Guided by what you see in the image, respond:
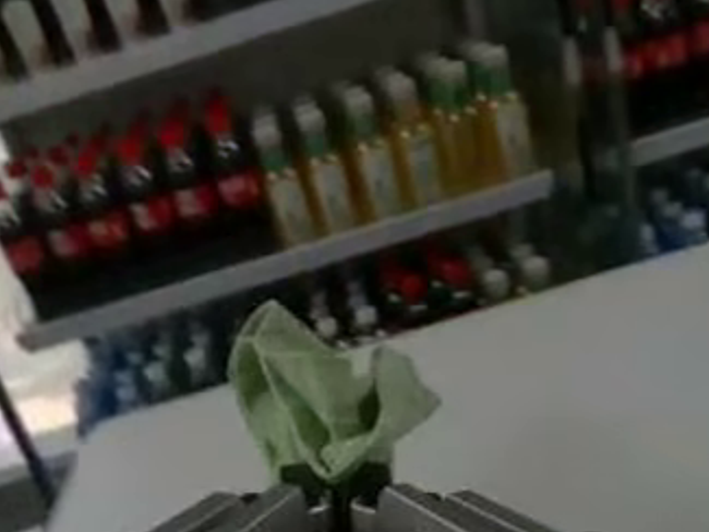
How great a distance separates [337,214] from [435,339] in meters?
0.55

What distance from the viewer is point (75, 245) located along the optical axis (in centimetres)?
109.3

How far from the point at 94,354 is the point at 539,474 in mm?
1092

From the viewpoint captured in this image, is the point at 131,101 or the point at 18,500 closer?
the point at 131,101

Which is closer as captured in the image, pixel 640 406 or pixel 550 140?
pixel 640 406

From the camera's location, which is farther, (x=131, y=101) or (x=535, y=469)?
(x=131, y=101)

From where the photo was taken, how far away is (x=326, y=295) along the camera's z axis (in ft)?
4.28

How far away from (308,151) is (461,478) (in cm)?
74.5

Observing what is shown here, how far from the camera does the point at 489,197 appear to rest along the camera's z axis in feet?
3.74

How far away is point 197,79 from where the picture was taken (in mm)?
1353

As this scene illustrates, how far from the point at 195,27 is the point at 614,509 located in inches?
34.33

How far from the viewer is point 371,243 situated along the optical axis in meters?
1.14

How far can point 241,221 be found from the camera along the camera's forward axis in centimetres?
113.7

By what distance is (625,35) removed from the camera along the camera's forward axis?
113.0 centimetres

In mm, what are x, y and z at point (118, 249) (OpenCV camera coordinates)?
(-374, -26, 1112)

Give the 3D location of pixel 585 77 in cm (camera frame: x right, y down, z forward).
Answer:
(31.6, -25.9, 103.8)

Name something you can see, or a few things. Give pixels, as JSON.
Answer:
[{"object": "pinched green fabric", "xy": [321, 397]}]

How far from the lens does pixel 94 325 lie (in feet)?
3.69
